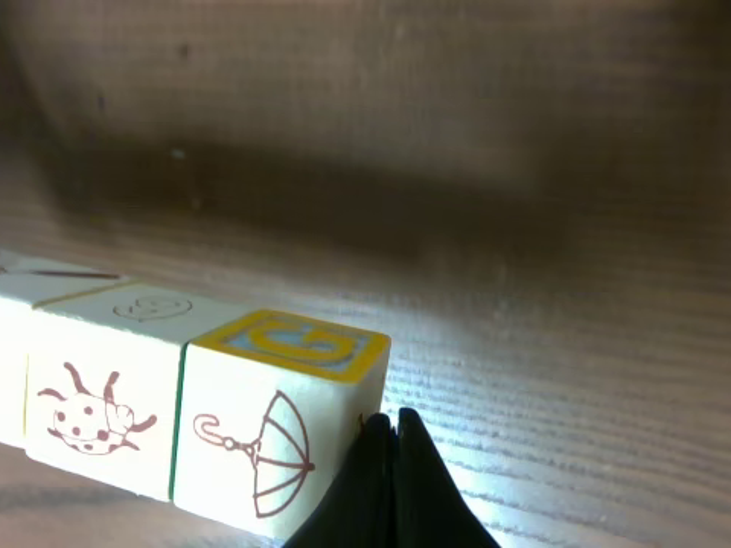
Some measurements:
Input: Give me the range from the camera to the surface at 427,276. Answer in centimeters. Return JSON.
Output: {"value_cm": 15.3}
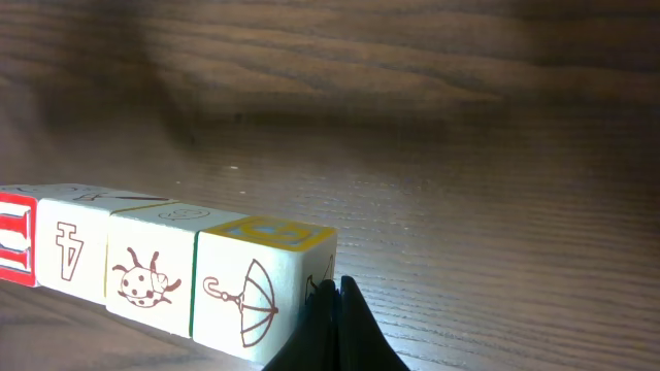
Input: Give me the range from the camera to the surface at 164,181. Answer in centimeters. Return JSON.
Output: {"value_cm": 23.5}
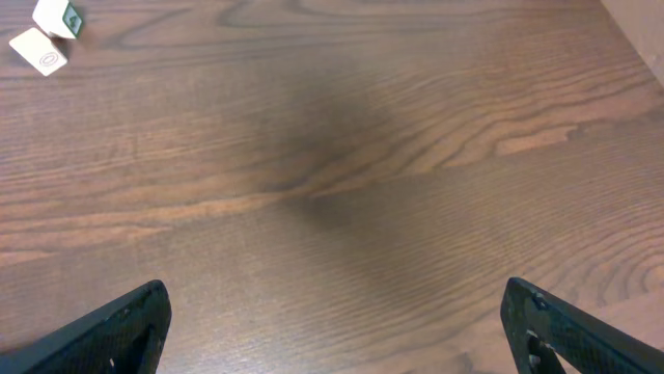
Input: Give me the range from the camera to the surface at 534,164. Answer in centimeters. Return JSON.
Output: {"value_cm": 38.8}
